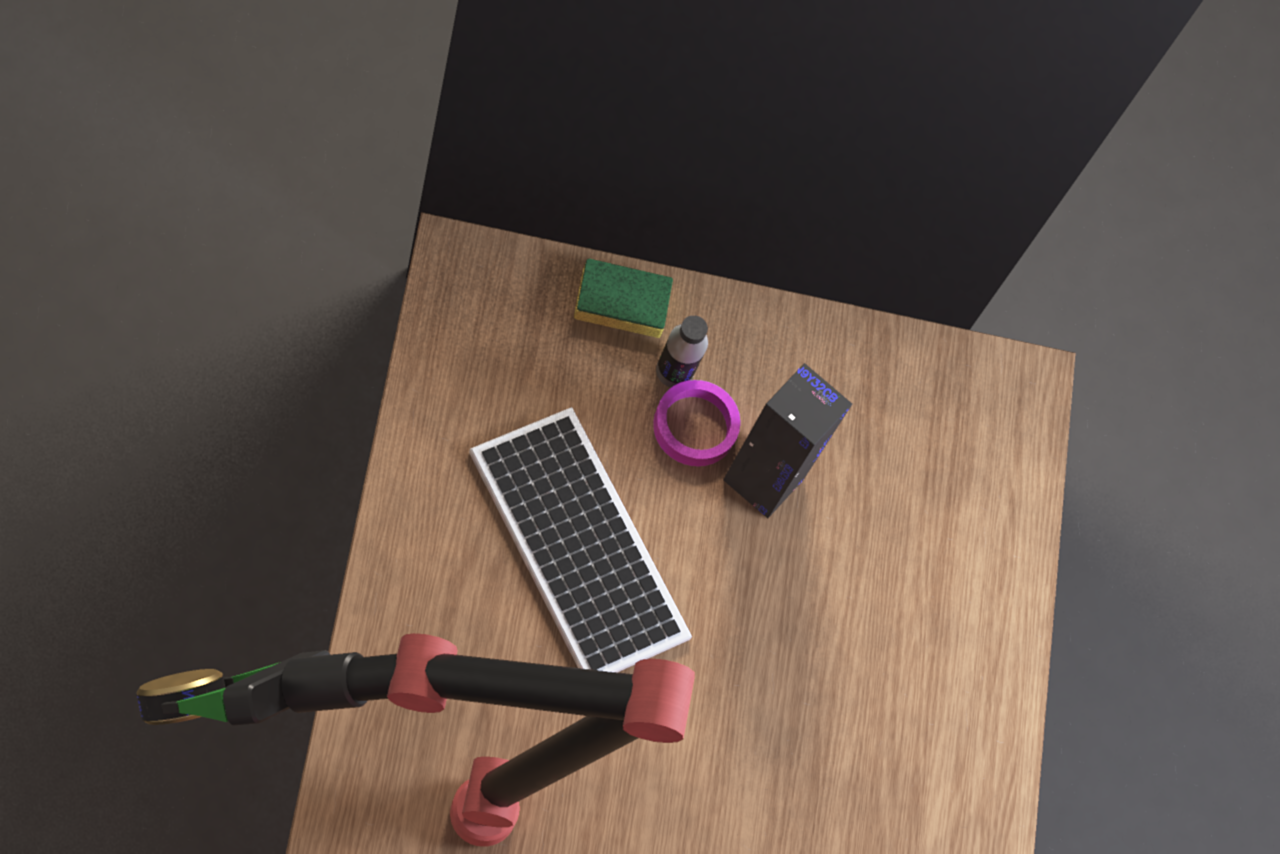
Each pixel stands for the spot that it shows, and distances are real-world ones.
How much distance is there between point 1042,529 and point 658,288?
1.740 feet

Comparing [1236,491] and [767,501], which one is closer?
[767,501]

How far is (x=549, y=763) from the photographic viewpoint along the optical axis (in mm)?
2302

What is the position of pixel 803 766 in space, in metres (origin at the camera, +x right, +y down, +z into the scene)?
(0.180, 0.375, 2.662)

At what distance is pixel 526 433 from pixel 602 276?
0.708 ft

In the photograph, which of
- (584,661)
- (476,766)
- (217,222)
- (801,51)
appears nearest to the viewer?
(476,766)

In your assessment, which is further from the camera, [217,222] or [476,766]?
[217,222]

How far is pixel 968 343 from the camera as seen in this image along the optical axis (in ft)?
9.517

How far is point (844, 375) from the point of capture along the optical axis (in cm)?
285.6

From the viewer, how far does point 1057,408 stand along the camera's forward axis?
9.474 ft

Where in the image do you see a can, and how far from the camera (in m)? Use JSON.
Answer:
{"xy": [175, 692], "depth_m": 2.329}

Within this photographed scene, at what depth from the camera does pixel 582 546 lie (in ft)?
8.864

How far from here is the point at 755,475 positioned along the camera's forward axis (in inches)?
106.68

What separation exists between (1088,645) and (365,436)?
112.8 centimetres

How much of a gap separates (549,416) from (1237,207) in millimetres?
1675

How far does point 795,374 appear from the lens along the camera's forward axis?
259.0 centimetres

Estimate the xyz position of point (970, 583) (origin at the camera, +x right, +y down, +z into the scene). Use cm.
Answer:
(38.1, 18.0, 278.1)

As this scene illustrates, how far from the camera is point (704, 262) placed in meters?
3.484

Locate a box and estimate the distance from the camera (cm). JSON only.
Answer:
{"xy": [786, 440], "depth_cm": 259.8}
